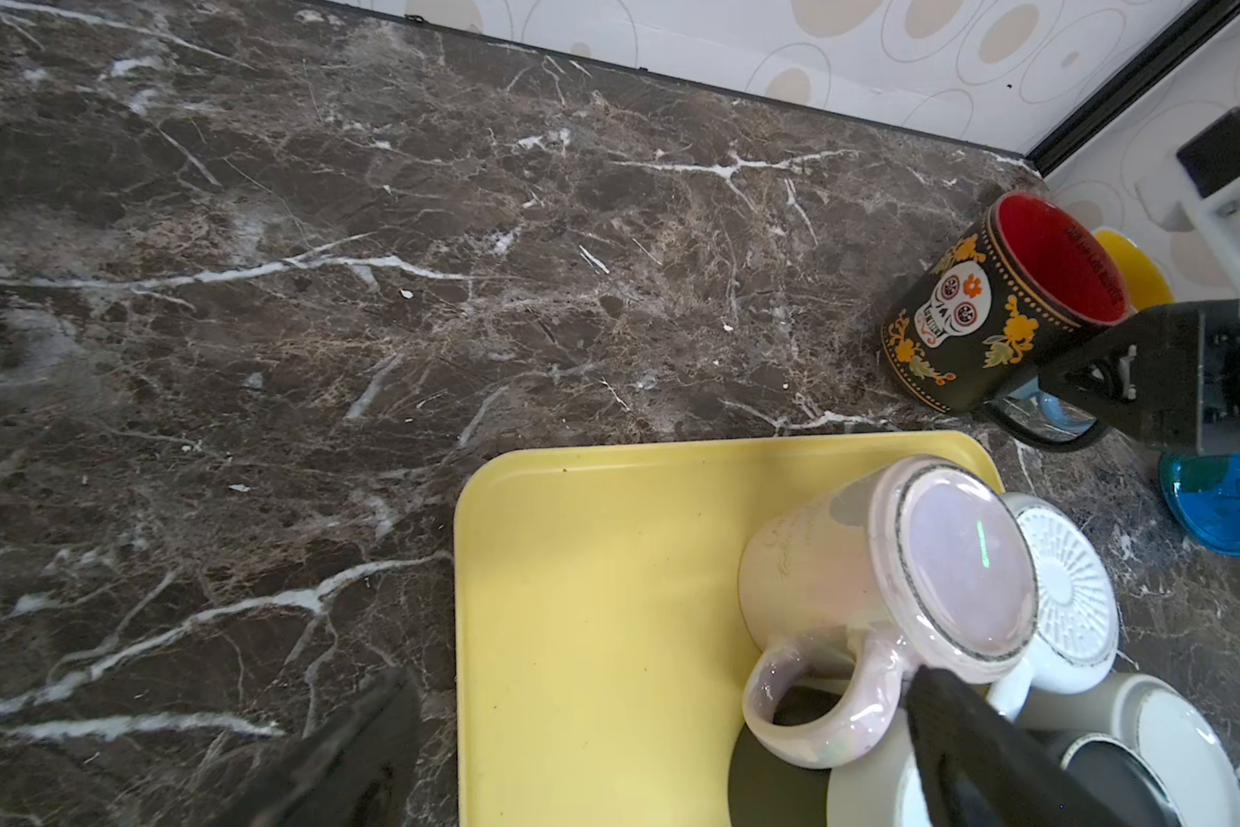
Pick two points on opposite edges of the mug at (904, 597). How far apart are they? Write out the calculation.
Physical size ~ 13.2 cm
Edges: (756, 665), (1024, 542)
Size in the image = sqrt((1024 - 756)**2 + (665 - 542)**2) = 295 px
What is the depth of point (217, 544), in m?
0.22
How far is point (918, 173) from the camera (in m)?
0.55
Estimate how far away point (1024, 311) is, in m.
0.31
